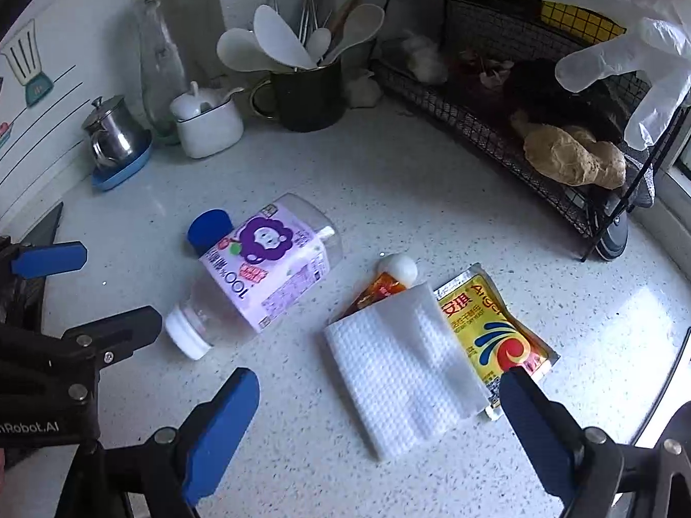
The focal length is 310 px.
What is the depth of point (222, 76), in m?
0.313
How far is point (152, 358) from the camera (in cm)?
19.2
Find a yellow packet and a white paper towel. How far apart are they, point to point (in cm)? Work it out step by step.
Yellow packet: pixel (496, 340), depth ~ 19.6 cm
White paper towel: pixel (410, 377), depth ~ 19.2 cm
Gap in the image plane ~ 6.2 cm
Depth gap = 19.6 - 19.2 = 0.4 cm
Straight-line distance = sqrt(gap in the image plane**2 + depth gap**2) = sqrt(6.2**2 + 0.4**2) = 6.2 cm
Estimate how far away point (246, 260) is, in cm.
17.9
